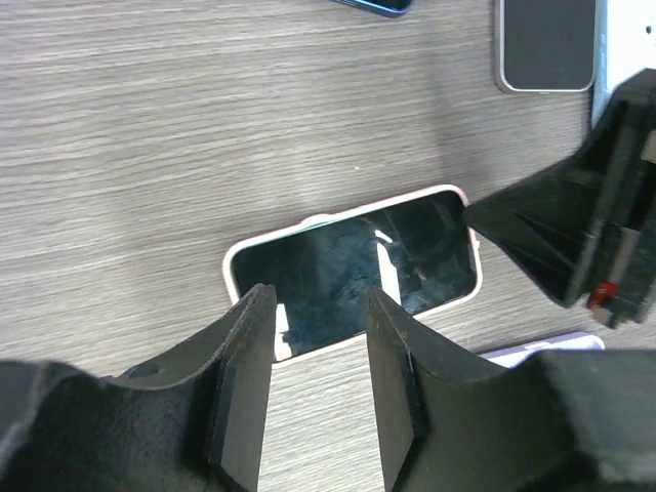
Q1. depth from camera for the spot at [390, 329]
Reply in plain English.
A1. The range from the camera to the spot at [390, 329] is 4.0 inches.

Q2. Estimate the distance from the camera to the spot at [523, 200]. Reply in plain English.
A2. The spot at [523, 200] has a depth from the camera of 7.7 inches.

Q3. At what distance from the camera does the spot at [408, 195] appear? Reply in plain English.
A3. Relative to the camera, the spot at [408, 195] sits at a depth of 9.8 inches.

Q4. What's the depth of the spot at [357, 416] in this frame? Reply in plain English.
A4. Looking through the camera, the spot at [357, 416] is about 10.1 inches away.

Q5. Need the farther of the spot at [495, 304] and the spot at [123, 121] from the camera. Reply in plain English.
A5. For the spot at [495, 304] versus the spot at [123, 121], the deeper object is the spot at [495, 304].

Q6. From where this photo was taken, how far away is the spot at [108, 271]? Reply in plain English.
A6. Relative to the camera, the spot at [108, 271] sits at a depth of 8.4 inches.

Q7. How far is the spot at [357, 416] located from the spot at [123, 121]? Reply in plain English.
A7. The distance from the spot at [357, 416] to the spot at [123, 121] is 8.6 inches.

